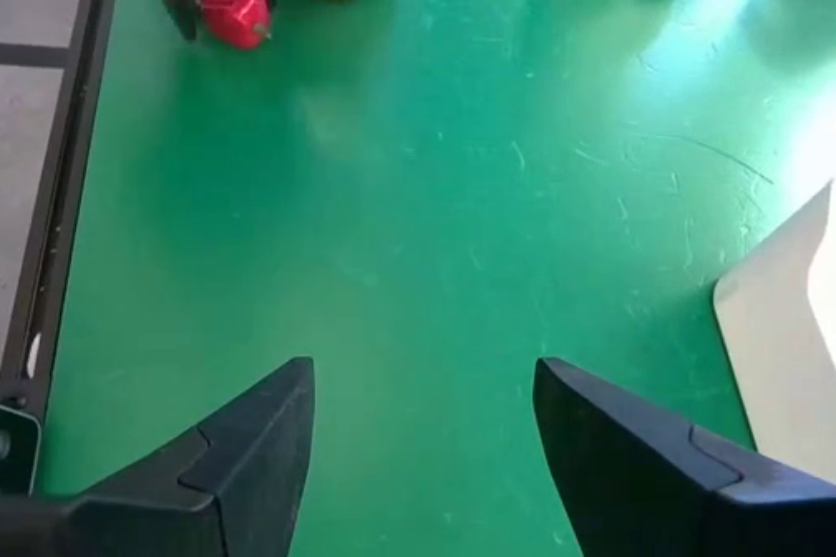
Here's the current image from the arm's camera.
How far left or right of the fingertips is the tray located at (780, 315) in inches? No need to be exact.
right: 6in

How much approach distance remains between the fingertips and the tray located at (780, 315) in inches? No need to be exact.
5in

